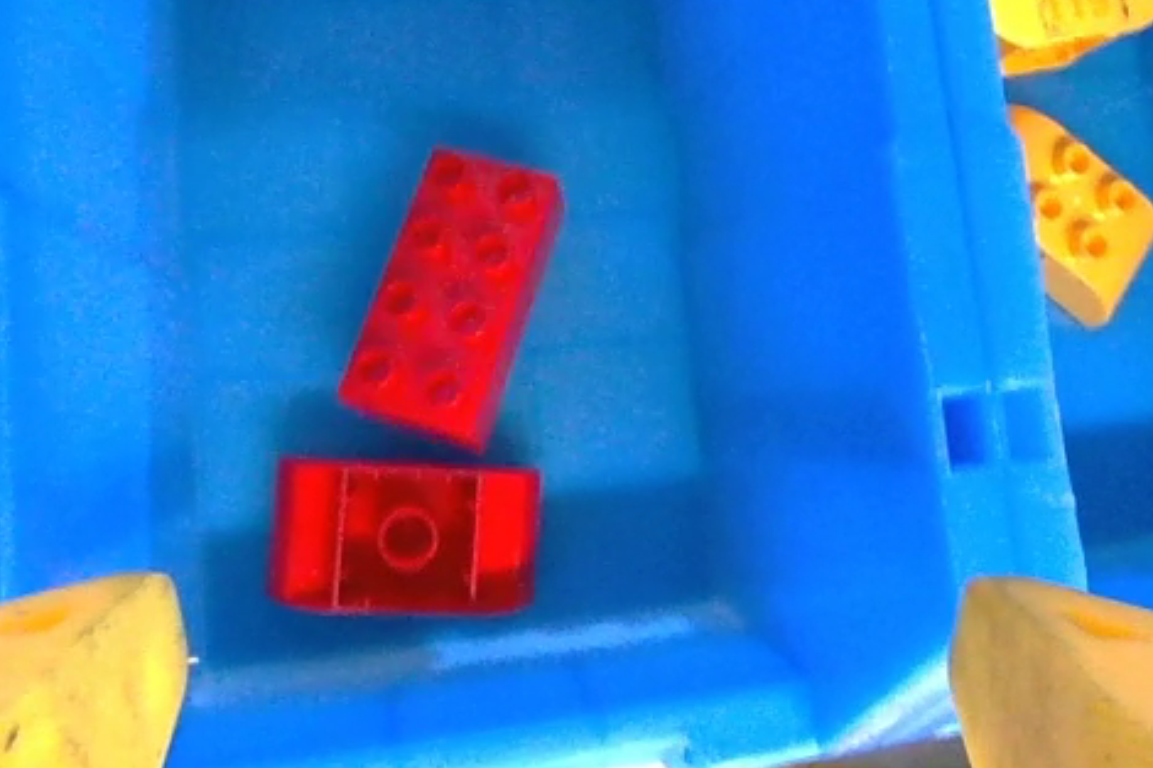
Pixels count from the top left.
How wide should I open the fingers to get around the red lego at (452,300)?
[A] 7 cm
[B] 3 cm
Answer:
B
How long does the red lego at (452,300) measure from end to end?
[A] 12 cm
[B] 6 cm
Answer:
B
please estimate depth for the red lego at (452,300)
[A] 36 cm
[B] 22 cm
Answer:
B
